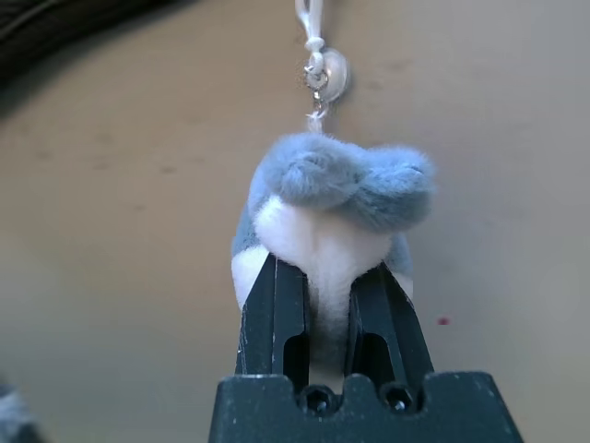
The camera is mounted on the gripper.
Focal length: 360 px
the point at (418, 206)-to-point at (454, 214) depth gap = 92 millimeters
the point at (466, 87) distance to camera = 169 millimeters
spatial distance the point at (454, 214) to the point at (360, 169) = 111 millimeters
